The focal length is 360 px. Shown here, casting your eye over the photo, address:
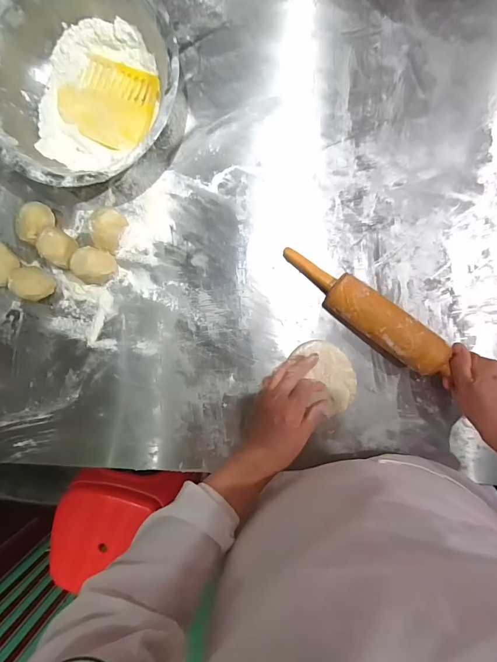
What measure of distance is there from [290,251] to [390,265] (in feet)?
0.489

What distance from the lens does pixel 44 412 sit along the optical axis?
579 millimetres

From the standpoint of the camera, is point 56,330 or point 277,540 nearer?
point 277,540

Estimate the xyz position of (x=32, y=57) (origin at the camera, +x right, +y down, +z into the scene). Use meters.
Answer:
(-0.312, -0.395, 0.521)

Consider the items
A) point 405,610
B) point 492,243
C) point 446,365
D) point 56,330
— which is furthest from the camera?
point 56,330

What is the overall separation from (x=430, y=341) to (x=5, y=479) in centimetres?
170.9

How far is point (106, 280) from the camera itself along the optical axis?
554 millimetres

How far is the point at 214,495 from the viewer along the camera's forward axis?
1.302 feet

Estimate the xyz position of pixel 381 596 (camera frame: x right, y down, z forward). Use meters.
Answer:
(0.072, 0.144, 0.195)

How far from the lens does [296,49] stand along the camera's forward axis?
523mm

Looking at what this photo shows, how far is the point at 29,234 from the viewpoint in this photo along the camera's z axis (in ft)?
1.724

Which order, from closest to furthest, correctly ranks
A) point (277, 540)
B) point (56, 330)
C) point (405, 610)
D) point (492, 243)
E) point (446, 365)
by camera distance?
1. point (405, 610)
2. point (277, 540)
3. point (446, 365)
4. point (492, 243)
5. point (56, 330)

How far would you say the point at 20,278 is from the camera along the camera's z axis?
1.709ft

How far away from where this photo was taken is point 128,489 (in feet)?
3.065

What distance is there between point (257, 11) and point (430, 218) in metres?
0.389

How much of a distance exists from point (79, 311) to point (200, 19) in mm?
471

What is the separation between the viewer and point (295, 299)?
0.541m

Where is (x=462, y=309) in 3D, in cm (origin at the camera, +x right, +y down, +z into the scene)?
(30.8, -3.1, 52.0)

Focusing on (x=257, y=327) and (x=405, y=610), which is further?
(x=257, y=327)

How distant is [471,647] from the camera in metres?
0.162

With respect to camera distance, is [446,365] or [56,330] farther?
[56,330]

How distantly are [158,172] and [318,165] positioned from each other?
0.239m

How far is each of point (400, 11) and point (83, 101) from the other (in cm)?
47.4
